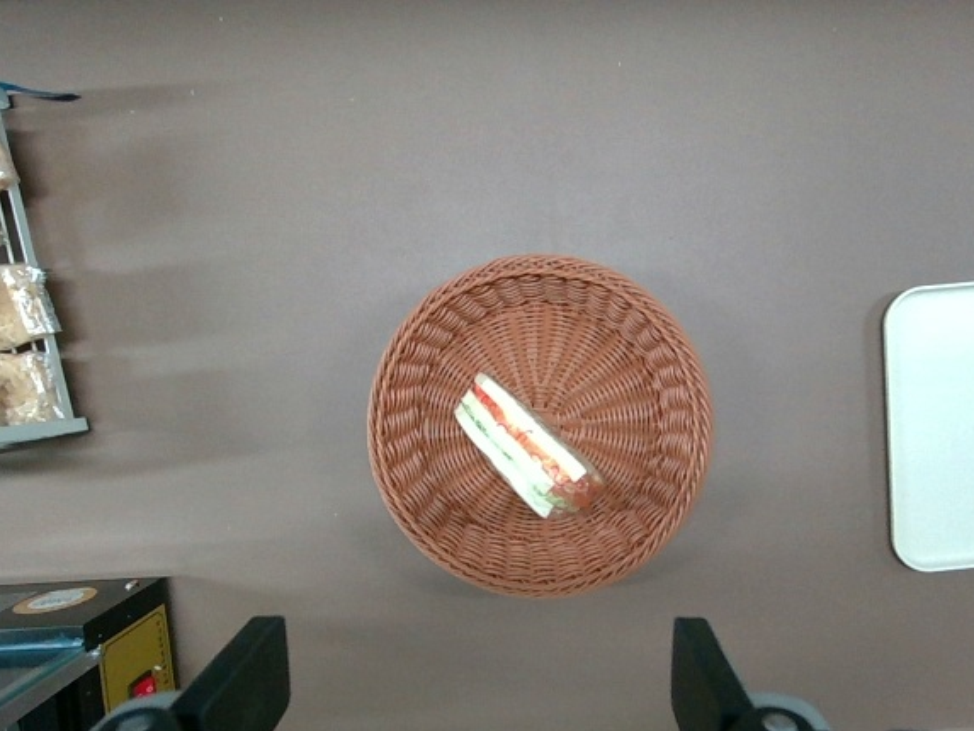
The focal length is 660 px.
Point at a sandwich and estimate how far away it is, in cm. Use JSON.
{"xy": [531, 446], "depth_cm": 52.1}
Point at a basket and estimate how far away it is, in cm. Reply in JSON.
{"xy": [429, 510], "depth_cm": 59.3}
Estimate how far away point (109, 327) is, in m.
0.613
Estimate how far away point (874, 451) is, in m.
0.614
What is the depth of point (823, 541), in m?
0.622
